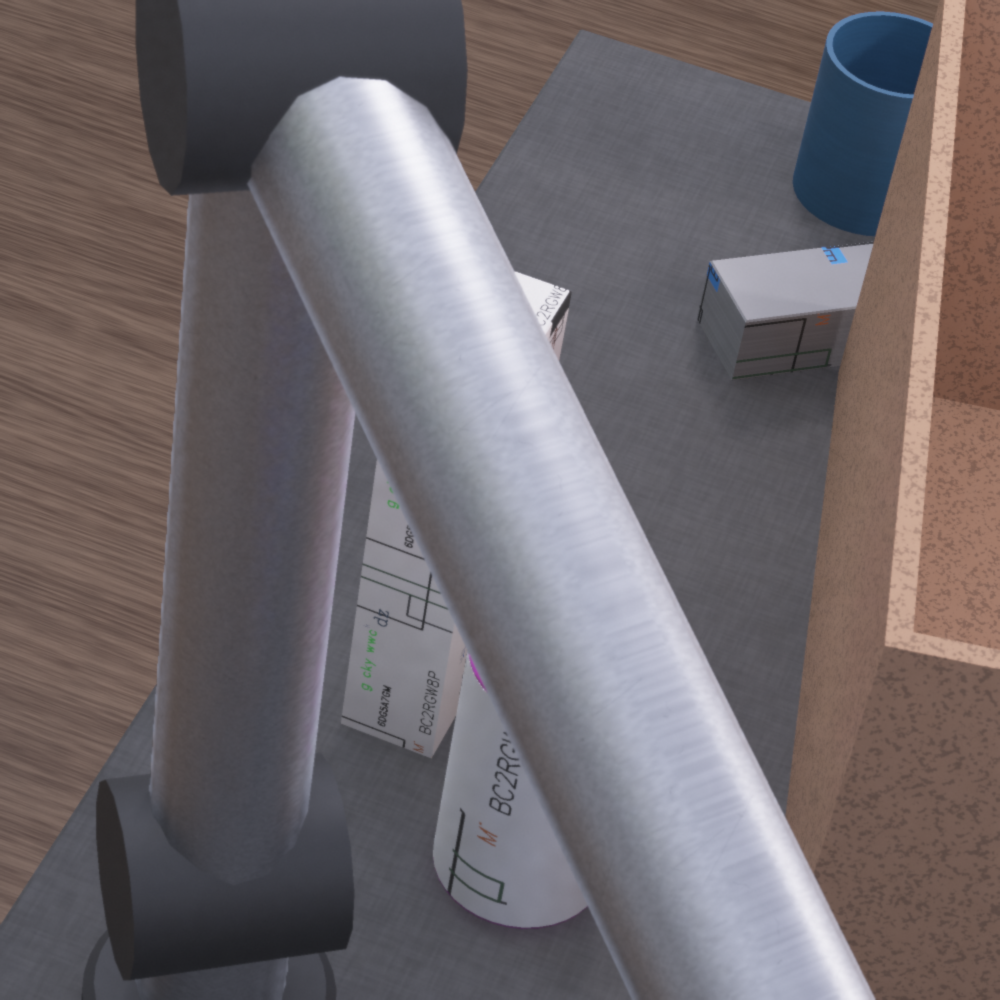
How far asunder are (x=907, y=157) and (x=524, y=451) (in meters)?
0.564

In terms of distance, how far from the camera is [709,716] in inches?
28.56

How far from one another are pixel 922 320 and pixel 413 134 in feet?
1.179

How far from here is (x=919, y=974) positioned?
106.3cm

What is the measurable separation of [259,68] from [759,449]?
624mm

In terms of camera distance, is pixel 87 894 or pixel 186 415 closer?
pixel 186 415

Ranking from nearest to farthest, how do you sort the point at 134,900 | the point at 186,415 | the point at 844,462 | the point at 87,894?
the point at 186,415 → the point at 134,900 → the point at 87,894 → the point at 844,462

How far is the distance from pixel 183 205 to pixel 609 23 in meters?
0.478

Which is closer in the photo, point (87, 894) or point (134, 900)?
point (134, 900)

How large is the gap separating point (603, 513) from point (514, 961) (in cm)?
42.4

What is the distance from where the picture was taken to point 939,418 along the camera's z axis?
4.533 ft

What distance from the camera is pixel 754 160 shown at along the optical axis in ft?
4.964

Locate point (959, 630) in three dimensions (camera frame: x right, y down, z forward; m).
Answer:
(0.195, 0.055, 1.282)

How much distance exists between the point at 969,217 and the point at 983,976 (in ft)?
1.293

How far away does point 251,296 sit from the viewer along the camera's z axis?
821 mm

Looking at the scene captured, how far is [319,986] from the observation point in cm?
106.4

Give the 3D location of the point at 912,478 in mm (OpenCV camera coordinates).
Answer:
(139, -7, 1019)

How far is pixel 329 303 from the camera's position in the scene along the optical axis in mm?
763

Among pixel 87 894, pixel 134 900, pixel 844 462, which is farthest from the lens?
pixel 844 462

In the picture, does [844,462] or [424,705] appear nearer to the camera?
[424,705]

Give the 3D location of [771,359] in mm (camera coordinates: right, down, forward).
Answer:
(125, -64, 1385)

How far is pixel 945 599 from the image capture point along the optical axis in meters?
1.295

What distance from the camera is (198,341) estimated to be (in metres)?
0.843
